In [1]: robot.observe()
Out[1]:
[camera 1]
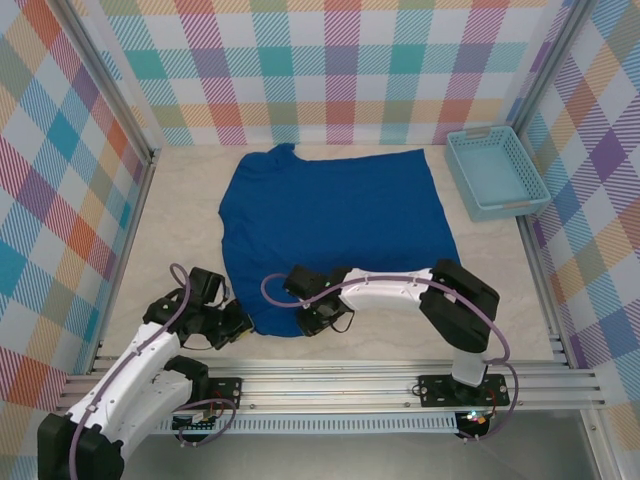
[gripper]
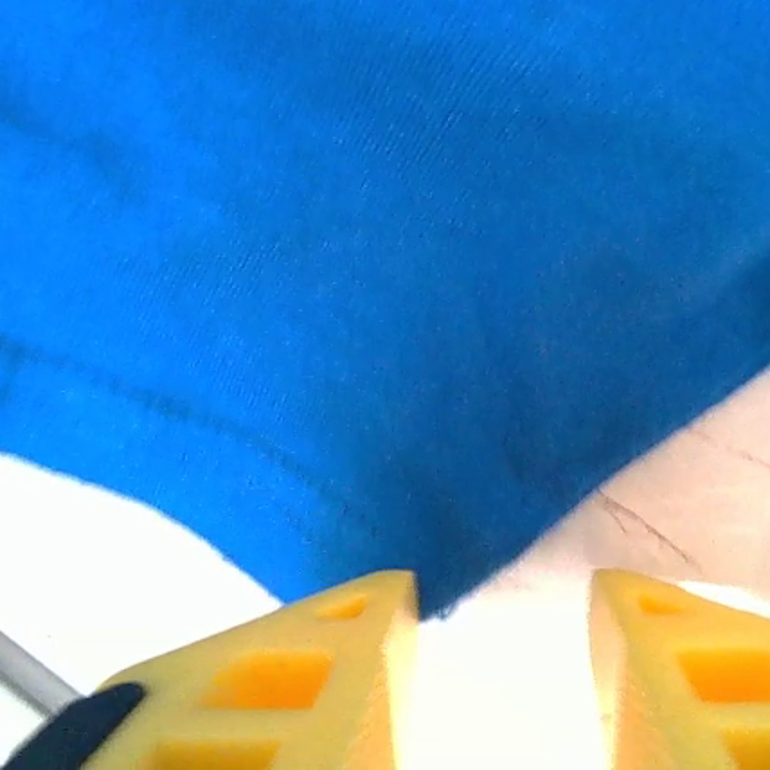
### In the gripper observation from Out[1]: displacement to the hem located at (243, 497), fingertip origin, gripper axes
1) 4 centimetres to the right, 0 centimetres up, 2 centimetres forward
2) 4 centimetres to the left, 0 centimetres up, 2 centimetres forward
2

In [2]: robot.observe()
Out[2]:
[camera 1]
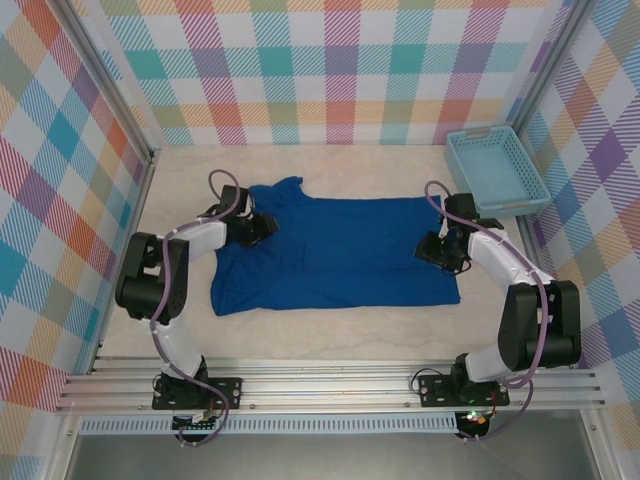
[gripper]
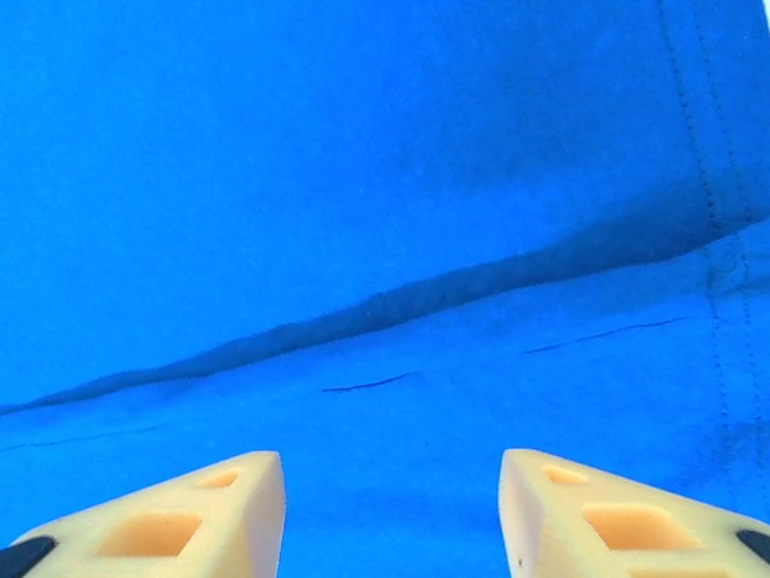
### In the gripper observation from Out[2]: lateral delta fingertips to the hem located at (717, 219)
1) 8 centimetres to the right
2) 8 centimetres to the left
1

